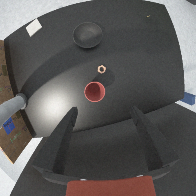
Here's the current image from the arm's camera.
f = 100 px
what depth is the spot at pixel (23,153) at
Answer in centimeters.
148.2 cm
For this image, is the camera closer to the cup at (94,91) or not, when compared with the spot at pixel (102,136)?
Yes
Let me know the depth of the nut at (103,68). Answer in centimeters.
40.2 cm
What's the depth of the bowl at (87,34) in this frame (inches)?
14.5 in
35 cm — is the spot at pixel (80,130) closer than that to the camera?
No
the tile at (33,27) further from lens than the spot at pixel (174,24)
No
